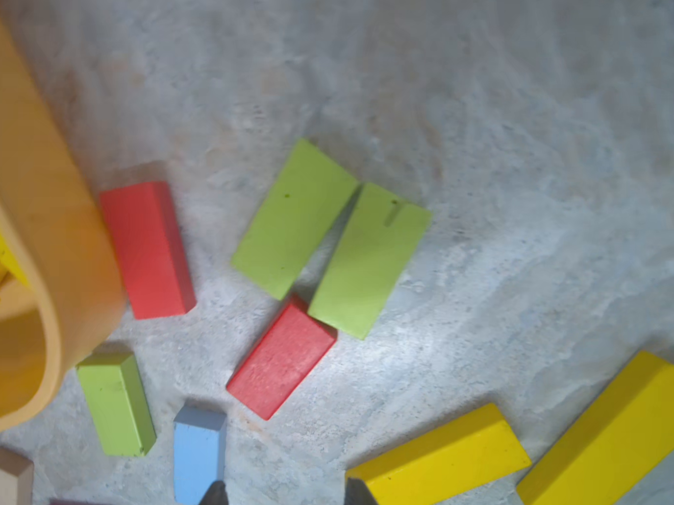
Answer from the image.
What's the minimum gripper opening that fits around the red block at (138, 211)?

3.2 centimeters

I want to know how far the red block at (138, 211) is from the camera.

15.4 centimeters

